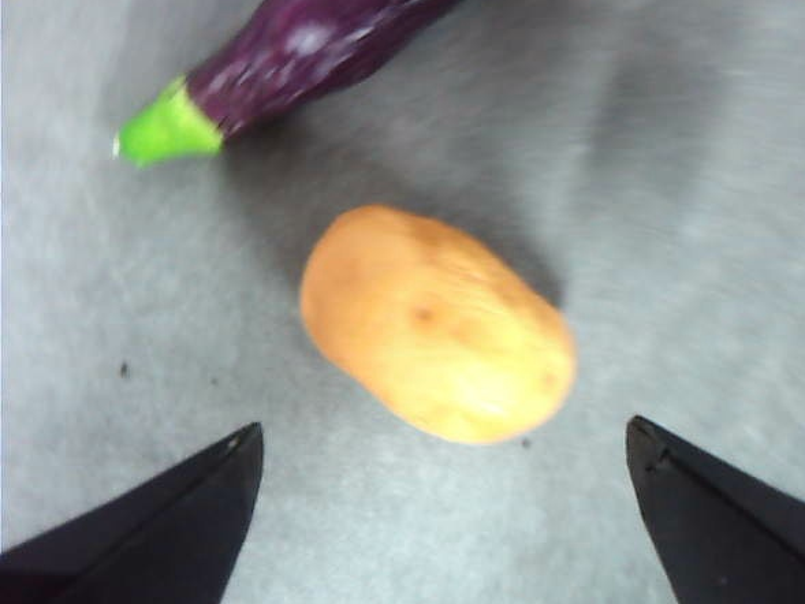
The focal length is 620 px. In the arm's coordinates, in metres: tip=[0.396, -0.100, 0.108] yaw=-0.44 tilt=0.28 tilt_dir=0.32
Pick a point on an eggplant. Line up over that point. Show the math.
Eggplant: pixel (308, 51)
Going straight down, the gripper lands at: (415, 384)
Offset right in the picture ≈ -0.025 m
Offset up in the picture ≈ 0.093 m
Picture right, in the arm's axes = (cos(yaw), sin(yaw)) = (cos(-0.44), sin(-0.44)) = (0.905, -0.426)
Picture up, in the arm's axes = (-sin(yaw), cos(yaw)) = (0.426, 0.905)
Move = offset right × picture right + offset up × picture up = -0.025 × (0.905, -0.426) + 0.093 × (0.426, 0.905) = (0.017, 0.095) m
New position = tip + move = (0.396, -0.100) + (0.017, 0.095) = (0.413, -0.005) m
Length of the move = √(0.017² + 0.095²) = 0.097 m
Lined up before moving (within 0.02 m)? 0.097 ≥ 0.02, so no
